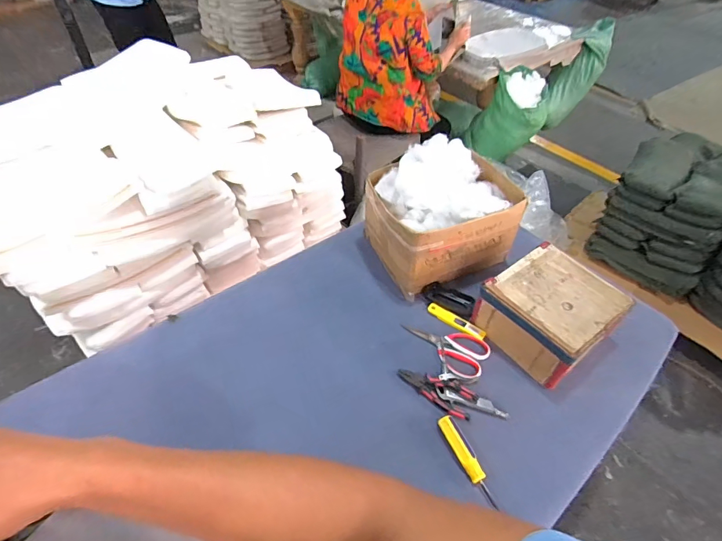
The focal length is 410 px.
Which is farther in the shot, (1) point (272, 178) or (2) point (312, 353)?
(1) point (272, 178)

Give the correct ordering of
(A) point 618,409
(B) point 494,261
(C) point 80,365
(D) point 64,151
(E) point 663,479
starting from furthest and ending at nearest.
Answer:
(E) point 663,479
(D) point 64,151
(B) point 494,261
(C) point 80,365
(A) point 618,409

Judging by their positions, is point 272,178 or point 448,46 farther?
point 448,46

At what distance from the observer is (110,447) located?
28.2 cm

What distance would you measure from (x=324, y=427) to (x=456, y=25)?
6.940 ft

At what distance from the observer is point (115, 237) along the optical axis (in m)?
1.20

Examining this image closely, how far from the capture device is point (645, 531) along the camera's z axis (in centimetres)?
133.3

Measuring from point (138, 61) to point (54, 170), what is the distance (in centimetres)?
48.5

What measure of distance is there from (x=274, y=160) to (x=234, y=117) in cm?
19.1

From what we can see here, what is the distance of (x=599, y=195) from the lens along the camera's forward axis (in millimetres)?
2549

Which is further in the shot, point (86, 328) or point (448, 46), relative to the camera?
point (448, 46)

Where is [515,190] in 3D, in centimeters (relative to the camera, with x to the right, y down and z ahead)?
(35.9, -18.6, 93.8)

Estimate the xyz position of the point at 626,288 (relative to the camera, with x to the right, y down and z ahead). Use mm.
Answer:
(1326, 91, 2019)

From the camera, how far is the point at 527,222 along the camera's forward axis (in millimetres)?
1794

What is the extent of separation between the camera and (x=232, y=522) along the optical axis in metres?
0.28

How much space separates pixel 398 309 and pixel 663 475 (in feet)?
4.32

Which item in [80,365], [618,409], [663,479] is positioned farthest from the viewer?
[663,479]

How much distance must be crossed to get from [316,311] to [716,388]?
169.4 cm

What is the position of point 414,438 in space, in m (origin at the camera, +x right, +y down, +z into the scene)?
(0.100, 0.313, 0.755)

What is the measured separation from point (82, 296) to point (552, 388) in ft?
4.35

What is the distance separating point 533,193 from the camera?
6.185 ft

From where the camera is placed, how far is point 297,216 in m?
1.65

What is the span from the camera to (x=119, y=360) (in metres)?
0.87
